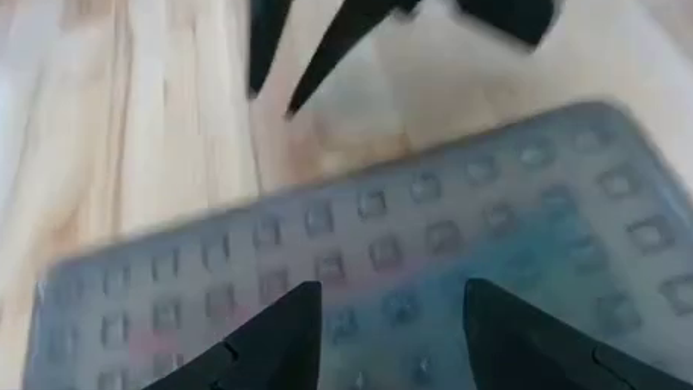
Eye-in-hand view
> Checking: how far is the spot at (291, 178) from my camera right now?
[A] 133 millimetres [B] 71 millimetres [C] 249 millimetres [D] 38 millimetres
[C]
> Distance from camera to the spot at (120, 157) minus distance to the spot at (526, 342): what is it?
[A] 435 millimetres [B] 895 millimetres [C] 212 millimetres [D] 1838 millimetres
[C]
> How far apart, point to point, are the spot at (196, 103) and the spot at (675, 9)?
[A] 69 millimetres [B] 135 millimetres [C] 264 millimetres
[C]
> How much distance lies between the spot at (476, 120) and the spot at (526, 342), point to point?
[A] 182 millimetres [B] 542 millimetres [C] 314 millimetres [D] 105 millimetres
[A]
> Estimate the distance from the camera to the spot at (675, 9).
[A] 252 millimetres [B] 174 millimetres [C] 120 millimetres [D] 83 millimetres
[A]
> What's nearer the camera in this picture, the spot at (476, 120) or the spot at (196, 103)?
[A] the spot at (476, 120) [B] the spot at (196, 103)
[A]
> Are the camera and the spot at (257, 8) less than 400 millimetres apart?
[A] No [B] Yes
[B]
